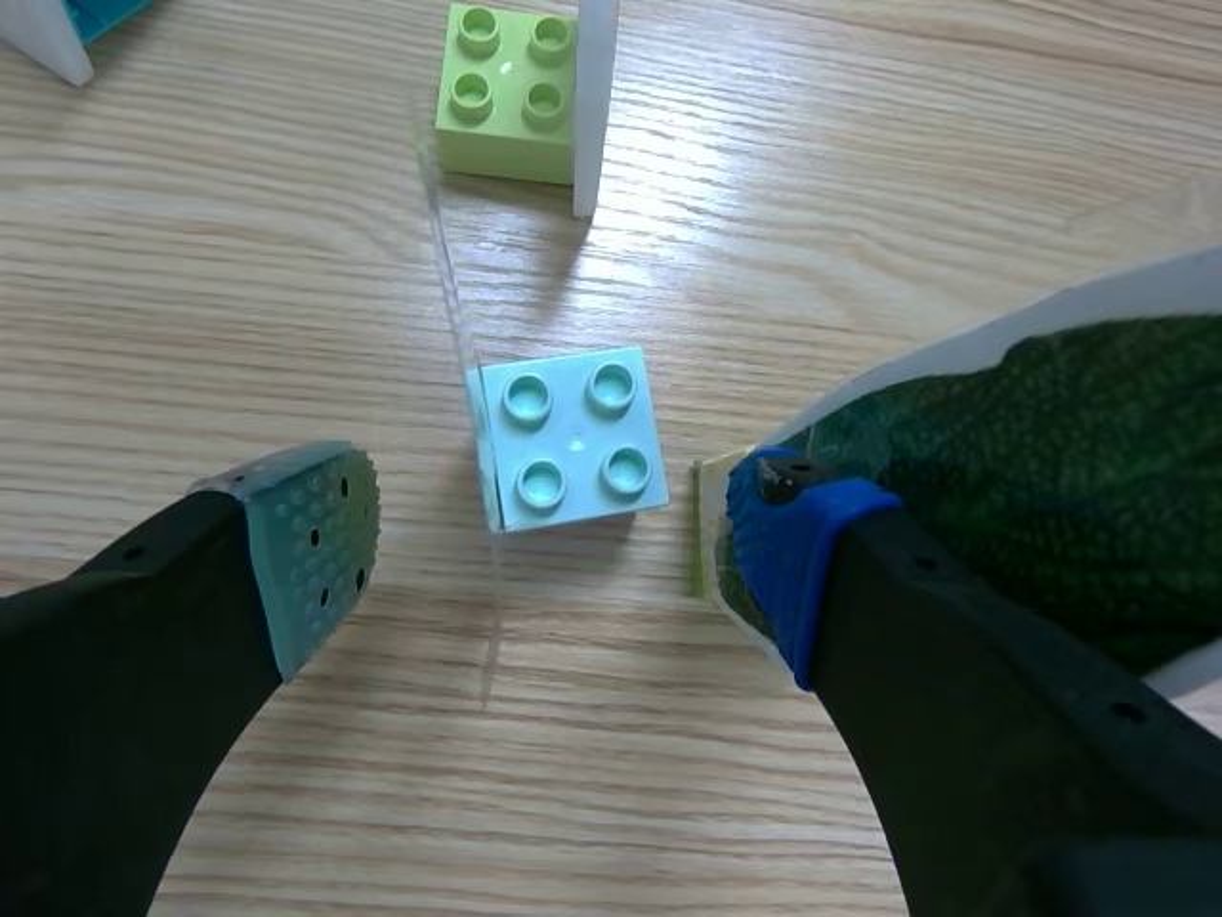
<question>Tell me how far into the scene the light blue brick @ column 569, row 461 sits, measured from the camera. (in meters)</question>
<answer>0.154</answer>
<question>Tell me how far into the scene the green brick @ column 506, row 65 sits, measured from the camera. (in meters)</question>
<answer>0.172</answer>
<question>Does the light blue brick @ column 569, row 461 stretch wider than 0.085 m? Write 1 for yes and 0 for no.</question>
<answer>0</answer>
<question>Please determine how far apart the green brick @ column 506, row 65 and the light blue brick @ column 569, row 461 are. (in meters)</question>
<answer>0.095</answer>
